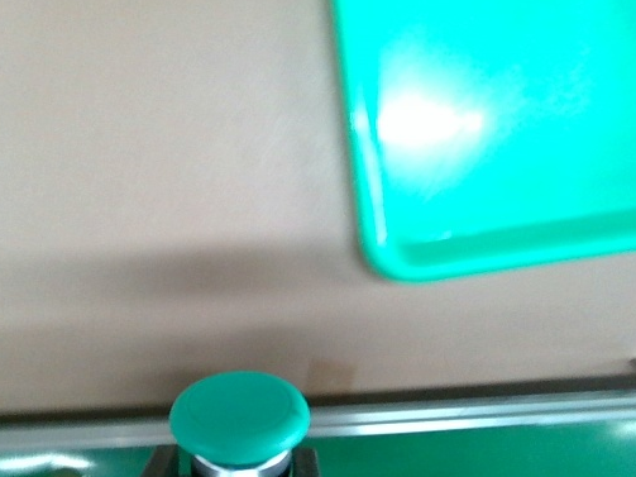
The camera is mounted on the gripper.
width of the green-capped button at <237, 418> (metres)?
Somewhere near 0.039 metres.
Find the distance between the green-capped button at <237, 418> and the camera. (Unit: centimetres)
Approximately 13.7 centimetres.
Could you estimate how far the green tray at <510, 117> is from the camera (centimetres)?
Maybe 27.2 centimetres.
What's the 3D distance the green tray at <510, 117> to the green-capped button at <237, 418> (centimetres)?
Close to 23.9 centimetres.
